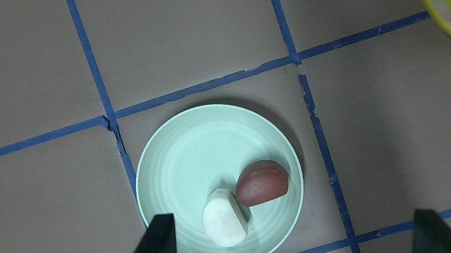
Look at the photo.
- If the white bun at (226, 219) is the target, is a leftward correction in the camera view the wrong move?
- no
- From the camera's view, which way should the gripper move to reach the white bun at (226, 219): right or left?
- left
